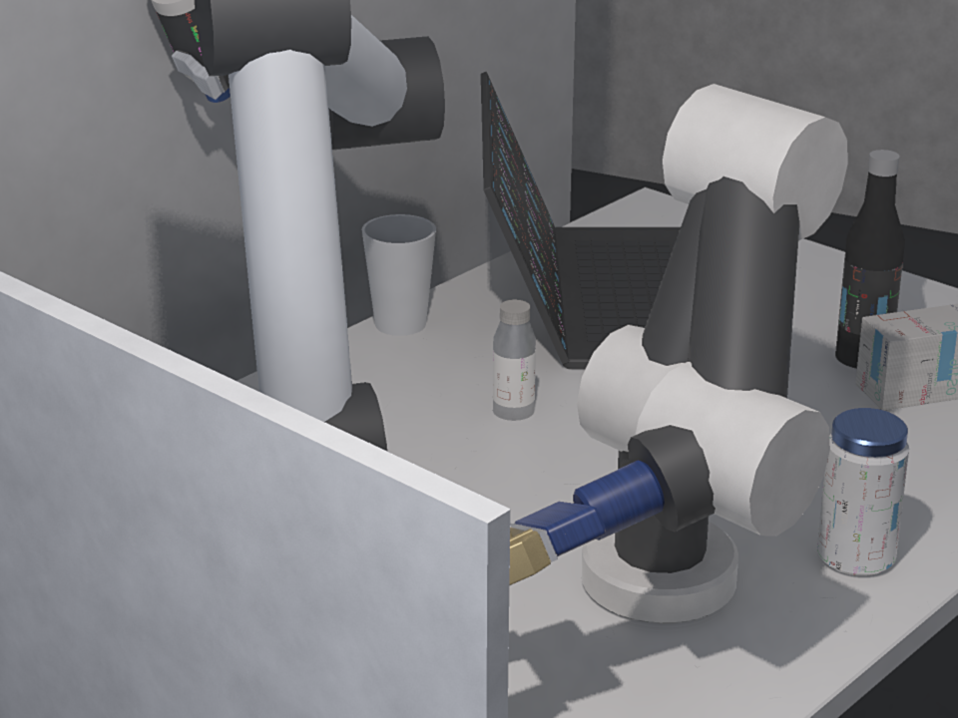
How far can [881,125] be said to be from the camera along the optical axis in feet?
13.831

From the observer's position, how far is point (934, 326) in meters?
2.012

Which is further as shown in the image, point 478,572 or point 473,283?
point 473,283

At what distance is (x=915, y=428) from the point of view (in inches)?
78.26

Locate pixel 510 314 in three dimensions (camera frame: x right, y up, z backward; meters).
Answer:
(0.031, 0.044, -1.951)

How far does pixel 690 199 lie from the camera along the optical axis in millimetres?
1651

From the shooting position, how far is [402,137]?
1.880 meters

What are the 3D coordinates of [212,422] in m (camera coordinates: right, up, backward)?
(-0.172, -0.041, -1.279)

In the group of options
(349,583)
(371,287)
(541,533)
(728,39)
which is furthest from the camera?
(728,39)

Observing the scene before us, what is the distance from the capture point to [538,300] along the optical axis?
2057 millimetres

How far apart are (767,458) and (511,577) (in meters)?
0.213

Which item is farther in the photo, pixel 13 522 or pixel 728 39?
pixel 728 39

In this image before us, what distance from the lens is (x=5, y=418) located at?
1.455 meters

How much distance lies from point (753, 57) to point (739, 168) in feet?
9.033

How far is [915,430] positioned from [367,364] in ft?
1.873

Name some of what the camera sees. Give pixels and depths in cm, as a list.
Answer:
- bottle (871, 257): 203.9 cm

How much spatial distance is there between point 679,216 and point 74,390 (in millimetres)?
1216

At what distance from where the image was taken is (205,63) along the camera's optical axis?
1579mm
